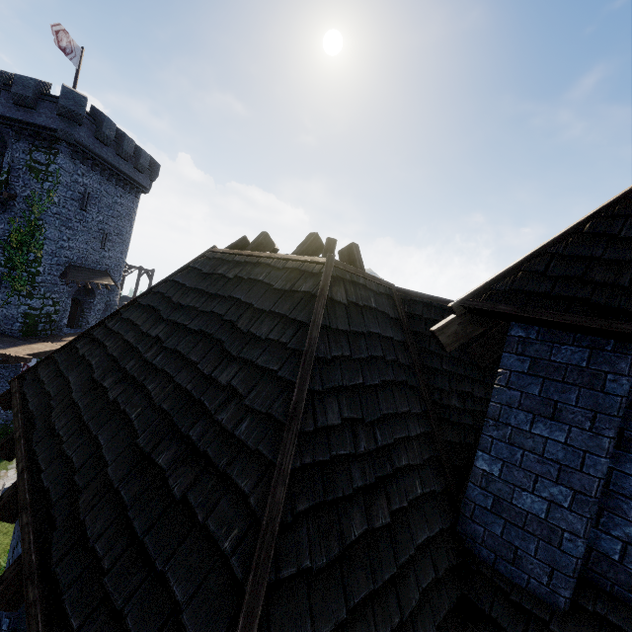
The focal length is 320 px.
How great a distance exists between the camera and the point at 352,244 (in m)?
4.54

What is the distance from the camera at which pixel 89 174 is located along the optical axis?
24.3m

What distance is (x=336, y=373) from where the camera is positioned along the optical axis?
9.73ft

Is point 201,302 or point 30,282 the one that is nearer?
point 201,302

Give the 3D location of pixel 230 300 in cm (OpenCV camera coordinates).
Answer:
(-112, -20, 413)

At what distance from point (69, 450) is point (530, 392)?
4.89 m

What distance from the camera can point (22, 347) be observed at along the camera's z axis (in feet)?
66.1

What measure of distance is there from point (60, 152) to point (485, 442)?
29423 millimetres

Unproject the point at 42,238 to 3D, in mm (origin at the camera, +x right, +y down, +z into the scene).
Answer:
(-18901, -5366, 21875)

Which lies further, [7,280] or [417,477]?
[7,280]

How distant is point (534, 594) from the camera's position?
293 centimetres

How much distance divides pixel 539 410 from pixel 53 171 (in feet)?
96.7

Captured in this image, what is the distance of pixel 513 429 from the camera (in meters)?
3.23

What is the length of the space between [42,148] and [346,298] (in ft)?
93.3

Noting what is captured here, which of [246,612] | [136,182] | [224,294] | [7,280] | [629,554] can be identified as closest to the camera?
[246,612]

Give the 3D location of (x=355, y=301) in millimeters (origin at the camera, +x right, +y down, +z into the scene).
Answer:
(475, -170, 3750)

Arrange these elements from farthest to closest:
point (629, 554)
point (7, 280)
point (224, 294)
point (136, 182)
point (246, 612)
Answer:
point (136, 182), point (7, 280), point (224, 294), point (629, 554), point (246, 612)

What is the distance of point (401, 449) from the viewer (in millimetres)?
3301

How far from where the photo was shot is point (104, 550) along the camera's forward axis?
7.77 feet

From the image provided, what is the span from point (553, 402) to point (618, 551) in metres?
1.30

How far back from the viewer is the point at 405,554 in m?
2.72

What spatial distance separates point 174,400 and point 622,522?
4256 millimetres

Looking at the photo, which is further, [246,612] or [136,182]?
[136,182]
